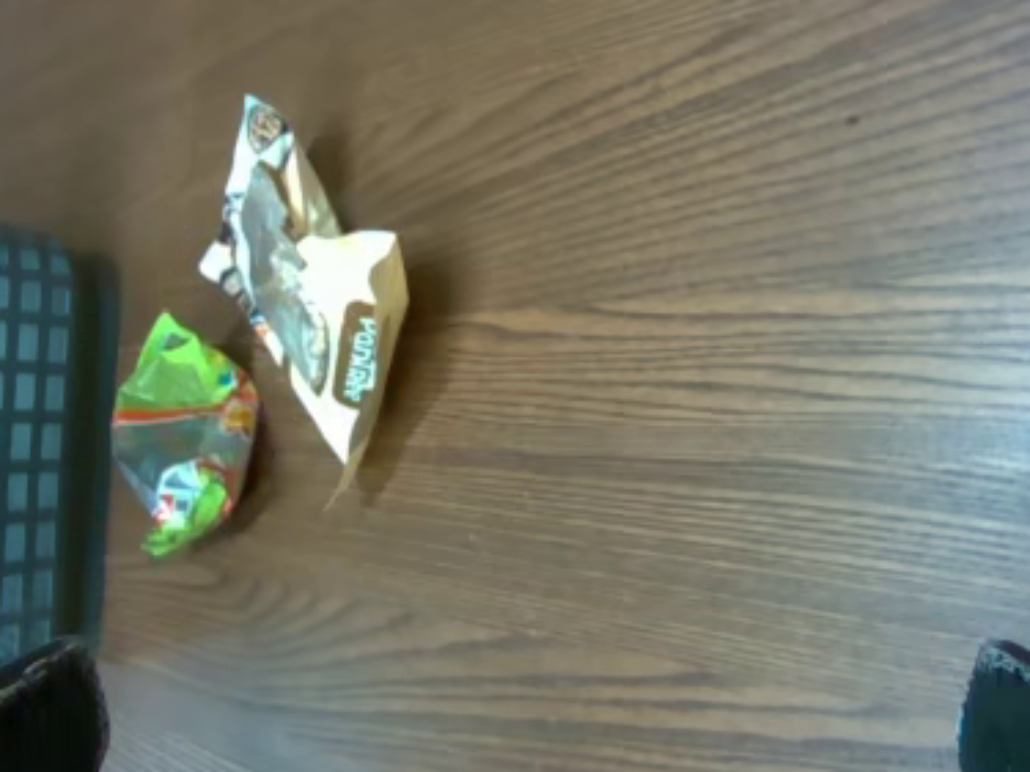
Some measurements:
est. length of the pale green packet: 14.0 cm
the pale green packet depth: 57.6 cm
